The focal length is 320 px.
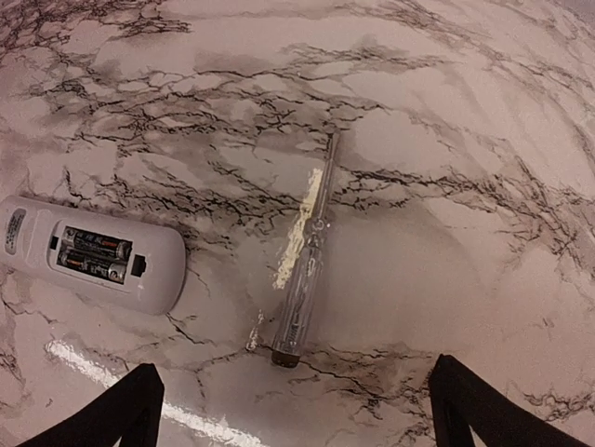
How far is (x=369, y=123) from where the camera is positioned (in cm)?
18.5

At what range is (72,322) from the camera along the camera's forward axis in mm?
149

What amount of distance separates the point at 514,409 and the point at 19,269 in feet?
0.769

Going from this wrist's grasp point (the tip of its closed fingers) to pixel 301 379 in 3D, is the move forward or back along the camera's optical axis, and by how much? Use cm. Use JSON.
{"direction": "forward", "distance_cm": 5.4}

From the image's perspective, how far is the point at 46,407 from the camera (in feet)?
0.437

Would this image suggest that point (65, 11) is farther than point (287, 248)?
Yes

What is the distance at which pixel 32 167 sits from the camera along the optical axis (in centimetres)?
17.2

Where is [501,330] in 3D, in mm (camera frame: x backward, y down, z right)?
(-155, 65, 126)

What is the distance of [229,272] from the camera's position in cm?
16.0

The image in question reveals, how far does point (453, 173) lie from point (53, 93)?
29.4 cm

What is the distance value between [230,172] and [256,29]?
0.384 feet

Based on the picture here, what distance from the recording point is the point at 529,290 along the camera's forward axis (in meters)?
0.161

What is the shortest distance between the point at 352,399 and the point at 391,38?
0.241m

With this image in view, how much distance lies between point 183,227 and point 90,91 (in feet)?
0.436

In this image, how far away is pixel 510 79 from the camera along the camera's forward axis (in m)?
0.205

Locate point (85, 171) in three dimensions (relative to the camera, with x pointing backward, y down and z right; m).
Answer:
(-0.172, -0.031, -0.129)

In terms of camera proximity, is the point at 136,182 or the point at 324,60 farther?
the point at 324,60

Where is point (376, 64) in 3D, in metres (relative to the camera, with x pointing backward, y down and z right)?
(-0.199, -0.108, 0.060)

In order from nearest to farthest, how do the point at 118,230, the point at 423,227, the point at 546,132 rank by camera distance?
the point at 118,230 < the point at 423,227 < the point at 546,132

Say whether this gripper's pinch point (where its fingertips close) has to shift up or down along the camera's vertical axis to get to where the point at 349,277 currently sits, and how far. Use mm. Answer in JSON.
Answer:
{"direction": "up", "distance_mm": 22}

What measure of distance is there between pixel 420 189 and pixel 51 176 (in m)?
0.235

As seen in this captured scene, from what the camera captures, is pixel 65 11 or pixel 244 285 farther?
pixel 65 11

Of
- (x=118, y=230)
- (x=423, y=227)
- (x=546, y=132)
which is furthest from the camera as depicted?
(x=546, y=132)

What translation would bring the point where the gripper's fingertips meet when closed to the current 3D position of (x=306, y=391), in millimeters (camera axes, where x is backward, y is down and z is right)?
(-52, 34, 6)

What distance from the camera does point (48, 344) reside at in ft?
0.473

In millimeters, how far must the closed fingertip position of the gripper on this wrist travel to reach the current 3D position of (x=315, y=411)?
67

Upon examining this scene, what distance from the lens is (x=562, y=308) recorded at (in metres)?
0.158
